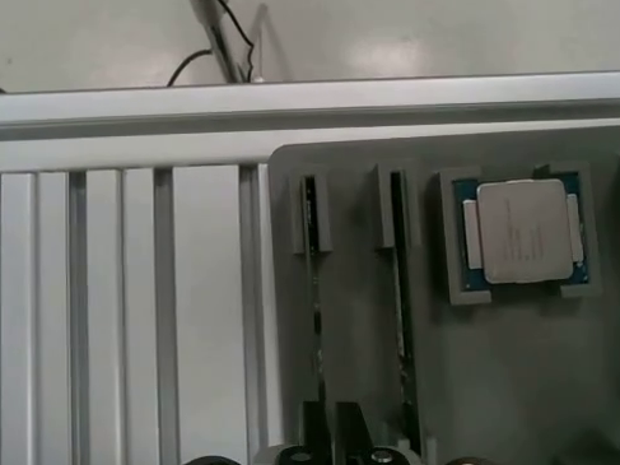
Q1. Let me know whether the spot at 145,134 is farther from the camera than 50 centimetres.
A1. No

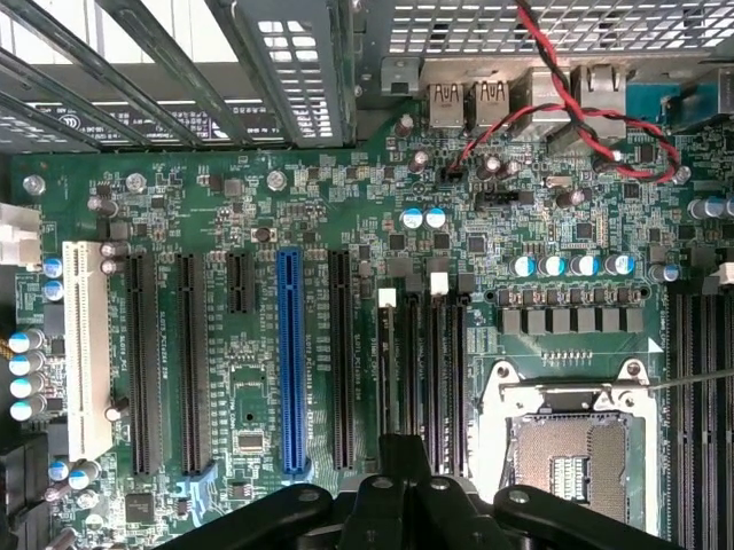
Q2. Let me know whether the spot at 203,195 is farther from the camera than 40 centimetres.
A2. No

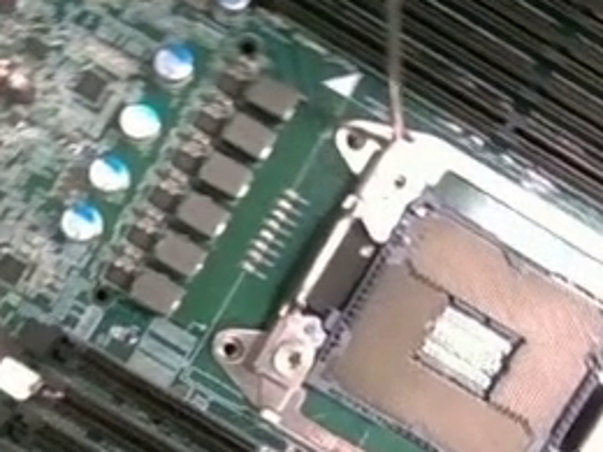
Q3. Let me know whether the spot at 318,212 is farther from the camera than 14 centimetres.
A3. Yes

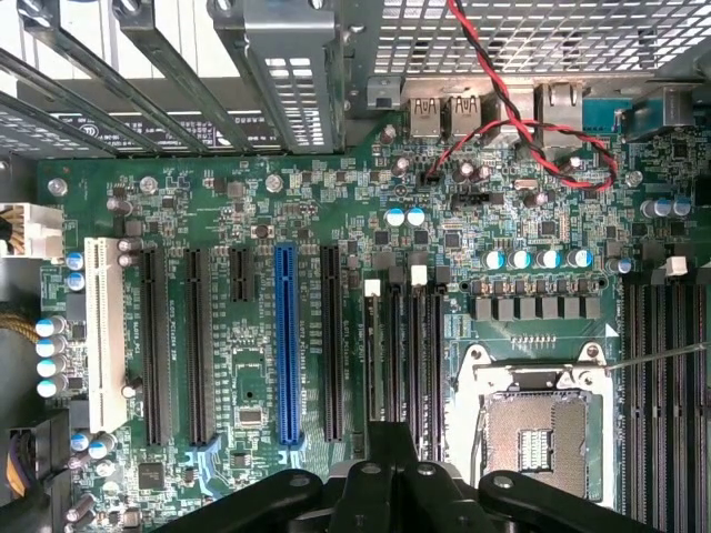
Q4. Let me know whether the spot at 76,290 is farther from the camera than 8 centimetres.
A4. Yes

